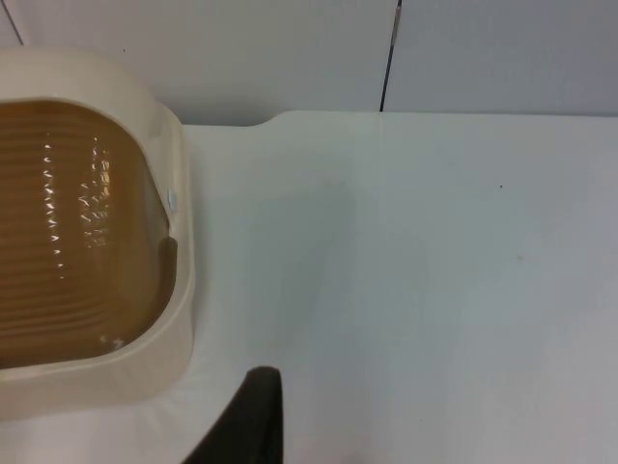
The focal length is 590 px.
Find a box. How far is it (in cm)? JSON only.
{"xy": [179, 291], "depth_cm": 43.5}
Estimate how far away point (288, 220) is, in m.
0.626
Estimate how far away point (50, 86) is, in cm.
39.6
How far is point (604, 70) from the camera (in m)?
0.669
